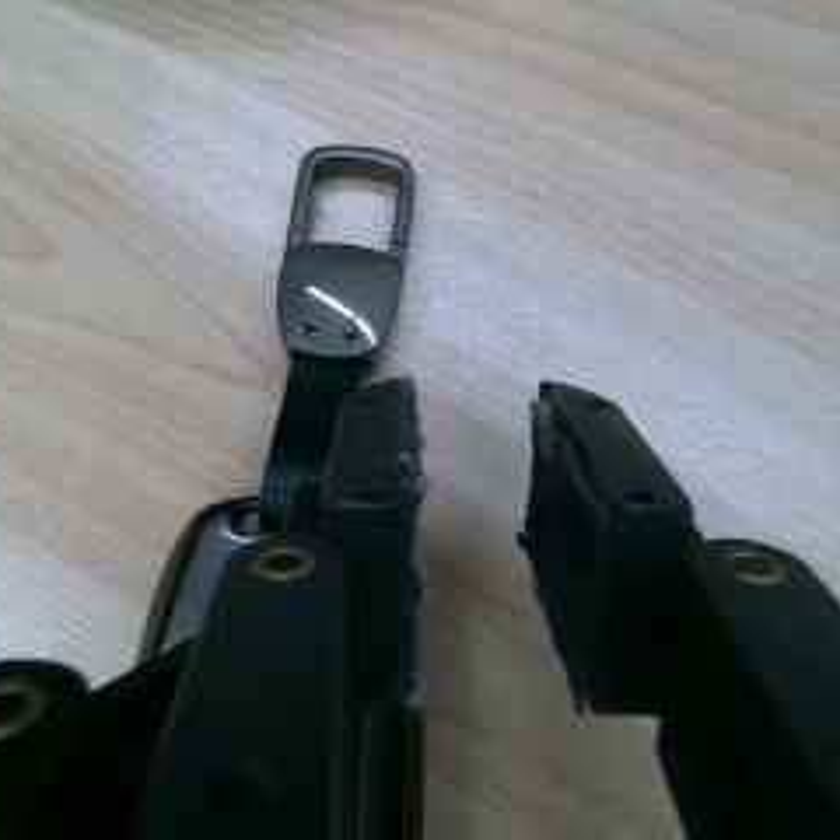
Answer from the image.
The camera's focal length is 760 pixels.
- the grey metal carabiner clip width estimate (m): 0.019
